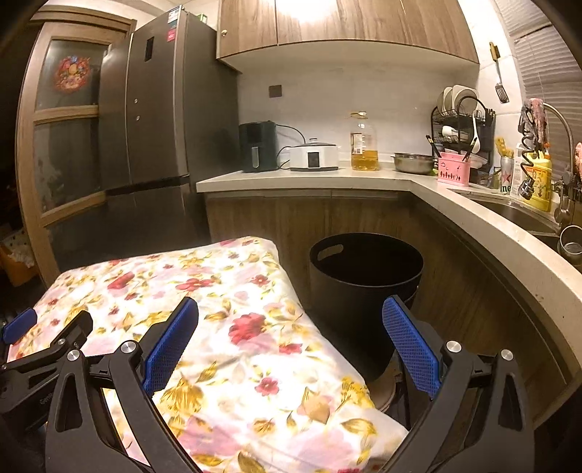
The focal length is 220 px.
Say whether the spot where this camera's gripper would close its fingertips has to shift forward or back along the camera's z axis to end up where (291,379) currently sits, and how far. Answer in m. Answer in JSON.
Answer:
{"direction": "forward", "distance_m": 0.119}

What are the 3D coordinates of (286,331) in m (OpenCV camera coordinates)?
(-0.005, 0.145, 0.329)

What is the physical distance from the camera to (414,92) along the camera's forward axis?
1.060 metres

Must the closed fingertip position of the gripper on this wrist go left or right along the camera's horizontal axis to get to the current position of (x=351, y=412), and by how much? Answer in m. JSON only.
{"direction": "right", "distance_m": 0.072}

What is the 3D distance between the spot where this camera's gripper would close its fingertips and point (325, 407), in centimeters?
18.6

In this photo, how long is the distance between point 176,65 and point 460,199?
1.195 meters

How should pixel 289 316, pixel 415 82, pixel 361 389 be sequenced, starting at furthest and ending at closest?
pixel 415 82, pixel 289 316, pixel 361 389

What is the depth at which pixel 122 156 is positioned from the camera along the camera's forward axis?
2.987 ft

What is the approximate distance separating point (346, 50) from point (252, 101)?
2.354 feet

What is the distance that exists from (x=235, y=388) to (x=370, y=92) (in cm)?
155.0

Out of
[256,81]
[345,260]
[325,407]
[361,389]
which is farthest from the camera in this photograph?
[256,81]

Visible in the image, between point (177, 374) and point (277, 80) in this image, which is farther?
point (277, 80)

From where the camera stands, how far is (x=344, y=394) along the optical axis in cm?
22.2

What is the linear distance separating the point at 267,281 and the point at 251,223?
1.956 ft

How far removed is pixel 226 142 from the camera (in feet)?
4.149

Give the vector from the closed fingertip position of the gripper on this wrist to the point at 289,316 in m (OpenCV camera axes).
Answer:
(-0.001, 0.095, 0.235)

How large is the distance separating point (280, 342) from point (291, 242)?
73.6 cm

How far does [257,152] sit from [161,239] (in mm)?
702

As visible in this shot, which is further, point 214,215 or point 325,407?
point 214,215

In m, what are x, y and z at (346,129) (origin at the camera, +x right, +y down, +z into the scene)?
(0.362, -0.685, 1.272)

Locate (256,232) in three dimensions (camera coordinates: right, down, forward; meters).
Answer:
(-0.156, -0.026, 1.051)

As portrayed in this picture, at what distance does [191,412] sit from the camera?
0.641ft

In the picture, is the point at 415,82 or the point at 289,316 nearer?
the point at 289,316

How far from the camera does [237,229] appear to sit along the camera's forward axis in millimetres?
1068

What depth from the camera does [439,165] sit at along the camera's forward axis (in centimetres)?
79.2

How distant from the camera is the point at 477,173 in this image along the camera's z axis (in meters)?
0.808

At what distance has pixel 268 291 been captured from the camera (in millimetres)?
440
